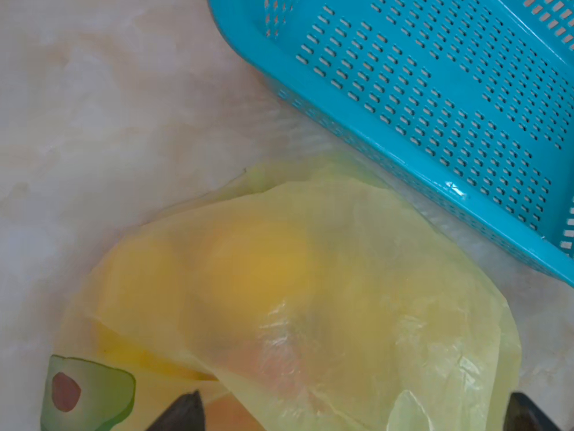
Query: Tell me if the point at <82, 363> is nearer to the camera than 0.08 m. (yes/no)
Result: No
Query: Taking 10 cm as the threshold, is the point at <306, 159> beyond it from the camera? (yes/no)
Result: Yes
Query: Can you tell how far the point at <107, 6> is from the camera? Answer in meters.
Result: 0.258 m
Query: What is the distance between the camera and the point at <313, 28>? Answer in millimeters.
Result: 287 mm
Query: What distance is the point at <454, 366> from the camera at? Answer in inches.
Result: 5.6 in
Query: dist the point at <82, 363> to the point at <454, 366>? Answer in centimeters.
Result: 16.1 cm
